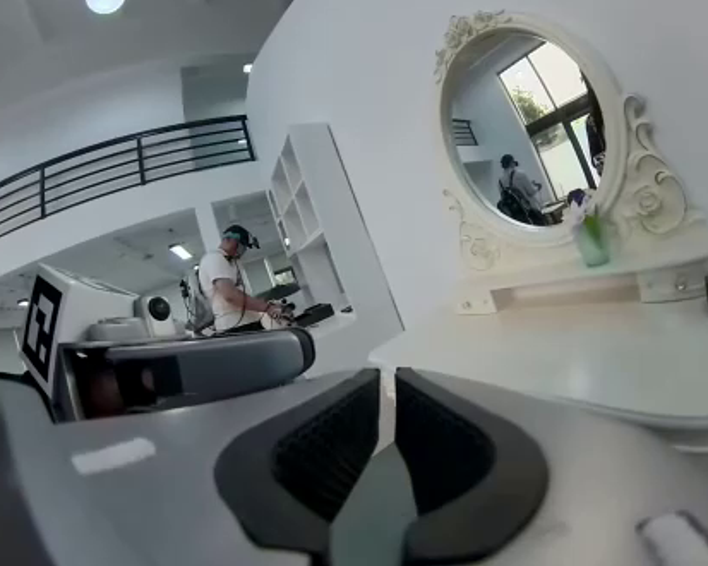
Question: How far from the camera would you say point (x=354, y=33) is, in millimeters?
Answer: Roughly 843 mm.

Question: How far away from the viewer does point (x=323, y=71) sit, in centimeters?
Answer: Close to 116.8 cm.

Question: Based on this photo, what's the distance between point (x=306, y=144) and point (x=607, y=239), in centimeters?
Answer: I'd say 138.9 cm.

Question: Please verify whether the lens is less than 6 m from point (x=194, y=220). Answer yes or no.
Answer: Yes.

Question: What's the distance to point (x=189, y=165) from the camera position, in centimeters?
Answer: It's roughly 285.3 cm from the lens.

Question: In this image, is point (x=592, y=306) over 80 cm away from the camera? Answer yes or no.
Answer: No.

